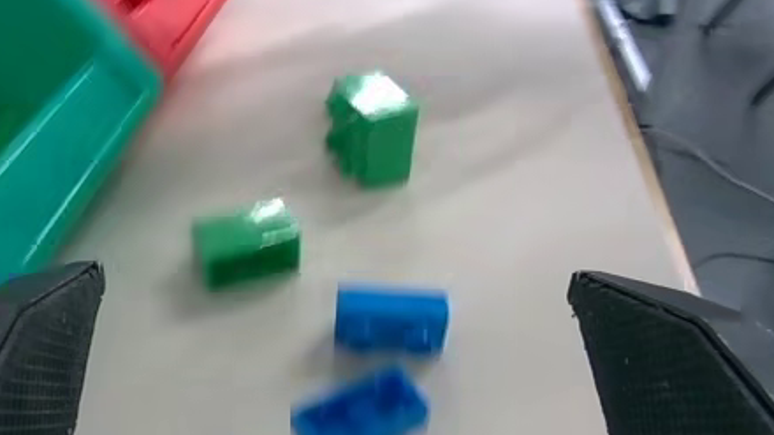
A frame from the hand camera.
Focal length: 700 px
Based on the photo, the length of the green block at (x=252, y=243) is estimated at 3 cm.
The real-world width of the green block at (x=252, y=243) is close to 2 cm.
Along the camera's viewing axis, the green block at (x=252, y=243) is 23 cm out.
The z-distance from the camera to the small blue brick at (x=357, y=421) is 18 cm.
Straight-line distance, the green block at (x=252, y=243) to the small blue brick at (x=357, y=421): 7 cm.
